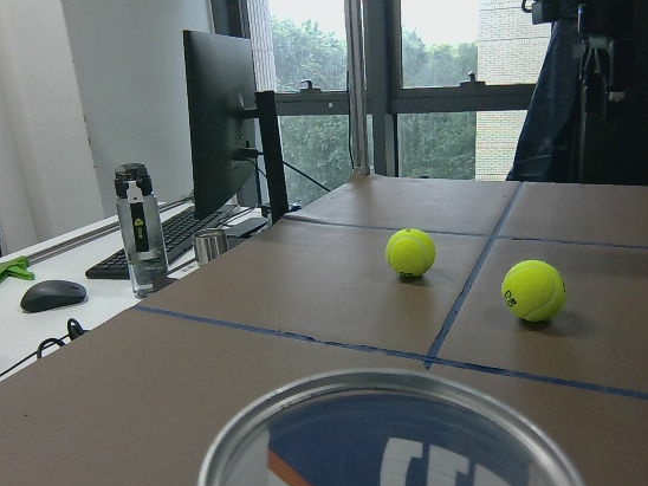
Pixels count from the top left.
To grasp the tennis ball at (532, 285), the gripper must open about 6.5 cm.
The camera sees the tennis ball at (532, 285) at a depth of 59.5 cm.
